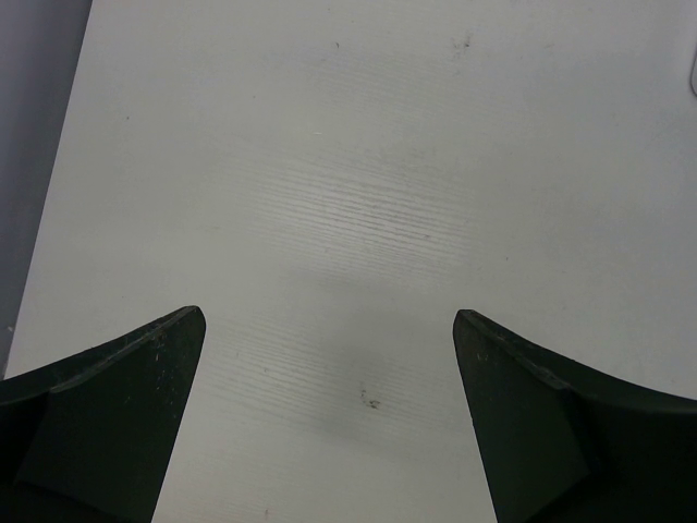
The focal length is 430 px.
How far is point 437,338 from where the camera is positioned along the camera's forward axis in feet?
1.024

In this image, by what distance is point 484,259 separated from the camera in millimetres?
310

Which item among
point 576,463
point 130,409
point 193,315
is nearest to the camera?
point 576,463

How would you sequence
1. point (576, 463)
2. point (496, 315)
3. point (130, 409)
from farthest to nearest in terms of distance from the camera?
point (496, 315) > point (130, 409) > point (576, 463)

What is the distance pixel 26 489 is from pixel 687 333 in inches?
14.96

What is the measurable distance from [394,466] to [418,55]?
12.00 inches

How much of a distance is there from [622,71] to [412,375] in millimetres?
268

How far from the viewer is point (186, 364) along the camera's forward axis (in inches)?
5.36

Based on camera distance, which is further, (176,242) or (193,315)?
(176,242)

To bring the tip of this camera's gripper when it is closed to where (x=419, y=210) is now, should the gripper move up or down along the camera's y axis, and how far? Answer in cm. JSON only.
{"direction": "up", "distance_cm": 5.9}

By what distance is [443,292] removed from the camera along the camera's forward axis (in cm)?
31.2

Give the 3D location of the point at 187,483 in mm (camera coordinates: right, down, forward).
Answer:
(-120, 164, 323)

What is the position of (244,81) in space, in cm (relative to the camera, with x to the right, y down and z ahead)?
(-7.5, -14.1, 31.8)

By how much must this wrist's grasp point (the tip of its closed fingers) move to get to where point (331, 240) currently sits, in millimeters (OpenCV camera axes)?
(-4, -38, 166)

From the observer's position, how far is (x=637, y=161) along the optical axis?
304 millimetres

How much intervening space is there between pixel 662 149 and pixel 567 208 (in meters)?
0.079

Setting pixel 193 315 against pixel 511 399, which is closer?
pixel 511 399

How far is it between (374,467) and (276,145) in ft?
0.823

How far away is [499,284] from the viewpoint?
1.015 ft

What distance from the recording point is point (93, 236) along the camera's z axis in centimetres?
32.5

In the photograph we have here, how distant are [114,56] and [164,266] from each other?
6.56 inches

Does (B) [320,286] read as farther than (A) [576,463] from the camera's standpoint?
Yes

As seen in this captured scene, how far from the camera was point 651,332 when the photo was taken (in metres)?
0.304

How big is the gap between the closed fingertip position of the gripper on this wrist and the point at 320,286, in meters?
0.167

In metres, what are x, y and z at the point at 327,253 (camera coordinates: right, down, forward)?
(-0.013, -0.011, 0.316)

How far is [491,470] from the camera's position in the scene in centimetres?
11.4

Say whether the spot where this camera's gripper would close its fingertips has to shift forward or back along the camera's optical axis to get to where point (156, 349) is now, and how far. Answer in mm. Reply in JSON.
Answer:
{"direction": "back", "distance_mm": 36}
